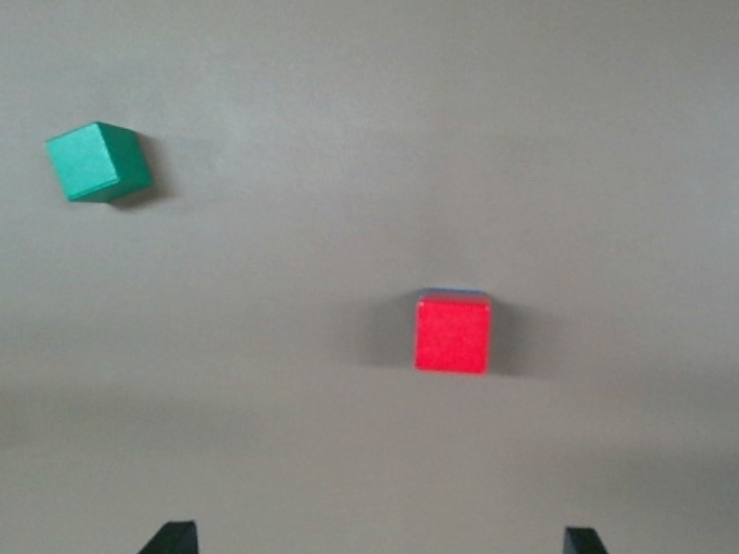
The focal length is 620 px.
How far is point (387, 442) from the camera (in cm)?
54.2
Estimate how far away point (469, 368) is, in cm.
43.6
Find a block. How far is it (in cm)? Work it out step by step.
Location: (97, 159)
Opposite edges: (58, 178), (138, 148)
Apparent span = sqrt((138 - 58)^2 + (178 - 148)^2) = 85 px
True span ≈ 6.5 cm
Distance from the camera = focal length * true span / apparent span = 620 * 6.5 / 85 = 47.4 cm
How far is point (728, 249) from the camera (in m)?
0.49
